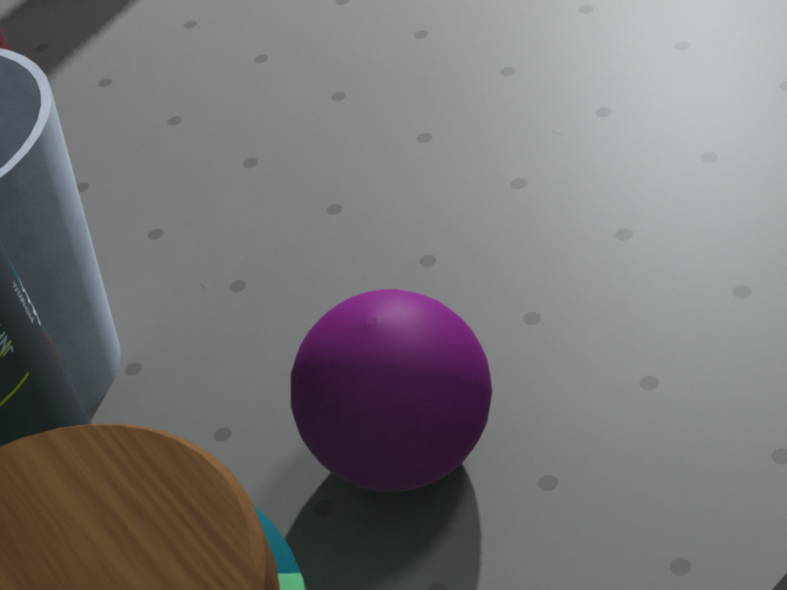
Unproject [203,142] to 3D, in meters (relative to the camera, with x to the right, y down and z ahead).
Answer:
(-0.072, -0.058, 0.560)

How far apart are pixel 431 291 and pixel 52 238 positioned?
0.12 metres

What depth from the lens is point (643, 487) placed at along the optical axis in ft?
1.35

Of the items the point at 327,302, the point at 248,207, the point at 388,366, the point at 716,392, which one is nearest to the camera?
the point at 388,366

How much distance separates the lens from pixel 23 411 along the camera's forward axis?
35.7 centimetres

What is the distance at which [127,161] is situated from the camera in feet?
1.84

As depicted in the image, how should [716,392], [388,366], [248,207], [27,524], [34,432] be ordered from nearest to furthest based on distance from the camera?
[27,524]
[34,432]
[388,366]
[716,392]
[248,207]

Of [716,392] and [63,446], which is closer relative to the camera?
[63,446]

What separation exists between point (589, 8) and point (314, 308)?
180 millimetres

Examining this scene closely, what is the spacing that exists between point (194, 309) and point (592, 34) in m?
0.19

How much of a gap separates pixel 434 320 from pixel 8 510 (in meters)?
0.16

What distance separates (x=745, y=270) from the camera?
0.46 meters

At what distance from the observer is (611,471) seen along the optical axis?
1.368 feet

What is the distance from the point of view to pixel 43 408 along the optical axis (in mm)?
363

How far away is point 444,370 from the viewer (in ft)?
1.28

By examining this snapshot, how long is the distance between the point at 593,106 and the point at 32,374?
253mm

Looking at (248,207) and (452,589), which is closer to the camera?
(452,589)

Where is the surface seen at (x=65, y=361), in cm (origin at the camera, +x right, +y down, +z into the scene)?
(-10.0, 2.0, 45.0)

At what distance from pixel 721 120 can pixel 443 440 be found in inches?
7.35

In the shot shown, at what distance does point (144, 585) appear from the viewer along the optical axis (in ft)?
0.81

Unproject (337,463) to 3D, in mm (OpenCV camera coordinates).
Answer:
(-15, 46, 400)

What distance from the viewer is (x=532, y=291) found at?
1.551 feet
